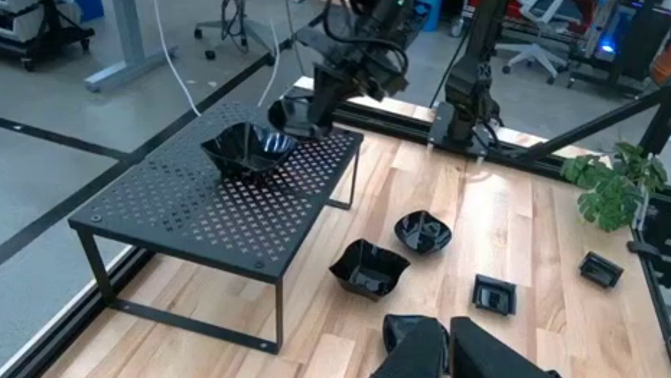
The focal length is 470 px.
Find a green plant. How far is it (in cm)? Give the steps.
Pixel: (618, 186)
Opposite edges: (577, 199), (665, 171)
Size in pixels = √((665 - 577)² + (199 - 171)²) = 92 px
True size ≈ 16.6 cm
Depth = focal length × true size / size in pixels = 470 × 16.6 / 92 = 84.8 cm
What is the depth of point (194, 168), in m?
0.54
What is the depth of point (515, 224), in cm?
81.9
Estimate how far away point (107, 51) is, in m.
2.80
